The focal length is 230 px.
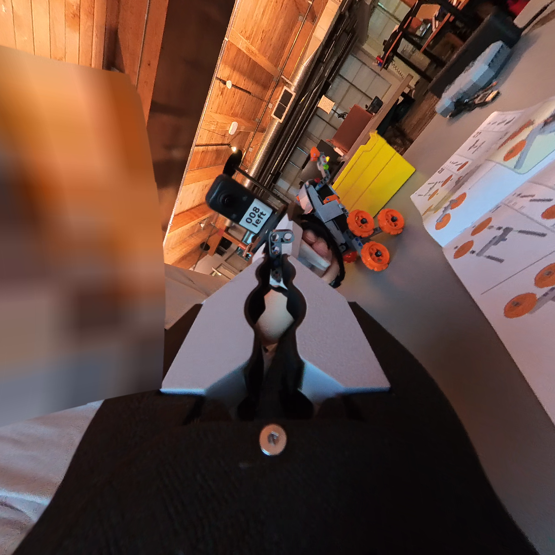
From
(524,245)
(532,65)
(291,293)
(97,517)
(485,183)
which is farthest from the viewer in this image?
(532,65)

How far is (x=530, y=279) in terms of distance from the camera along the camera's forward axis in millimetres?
130

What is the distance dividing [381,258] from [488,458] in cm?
22.3

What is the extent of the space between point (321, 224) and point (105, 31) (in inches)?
140.38

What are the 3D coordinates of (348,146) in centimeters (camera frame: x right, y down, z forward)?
(77.6, -143.7, 254.6)

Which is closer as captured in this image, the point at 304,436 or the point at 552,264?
the point at 304,436

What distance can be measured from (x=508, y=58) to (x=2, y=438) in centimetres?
80.4

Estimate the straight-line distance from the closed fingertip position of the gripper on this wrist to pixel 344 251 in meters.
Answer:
0.22

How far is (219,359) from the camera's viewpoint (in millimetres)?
72

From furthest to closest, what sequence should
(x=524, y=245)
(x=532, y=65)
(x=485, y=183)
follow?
(x=532, y=65)
(x=485, y=183)
(x=524, y=245)

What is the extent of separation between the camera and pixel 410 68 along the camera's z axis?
4.92 meters

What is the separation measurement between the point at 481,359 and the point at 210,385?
0.489ft

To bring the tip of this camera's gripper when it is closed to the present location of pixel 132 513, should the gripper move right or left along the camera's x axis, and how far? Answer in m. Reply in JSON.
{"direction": "left", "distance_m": 0.024}

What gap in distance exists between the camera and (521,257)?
141mm

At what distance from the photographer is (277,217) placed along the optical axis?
27.0 centimetres

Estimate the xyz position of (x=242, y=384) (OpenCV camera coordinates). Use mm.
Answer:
(-11, 32, 71)

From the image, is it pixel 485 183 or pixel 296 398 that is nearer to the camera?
pixel 485 183

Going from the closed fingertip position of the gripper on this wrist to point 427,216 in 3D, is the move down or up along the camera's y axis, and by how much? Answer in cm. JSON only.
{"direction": "up", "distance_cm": 5.5}

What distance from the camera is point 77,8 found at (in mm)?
2023

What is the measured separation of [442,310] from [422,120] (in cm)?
511.7

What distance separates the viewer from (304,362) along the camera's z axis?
71mm

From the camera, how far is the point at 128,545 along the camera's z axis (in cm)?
3.8

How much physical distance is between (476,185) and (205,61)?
317.0cm

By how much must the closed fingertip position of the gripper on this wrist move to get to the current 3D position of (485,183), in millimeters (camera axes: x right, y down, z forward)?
(178, -67, 44)

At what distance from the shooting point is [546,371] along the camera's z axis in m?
0.10

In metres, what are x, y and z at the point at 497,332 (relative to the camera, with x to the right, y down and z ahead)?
(0.123, 0.031, 0.130)

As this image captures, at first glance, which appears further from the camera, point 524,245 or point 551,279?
point 524,245
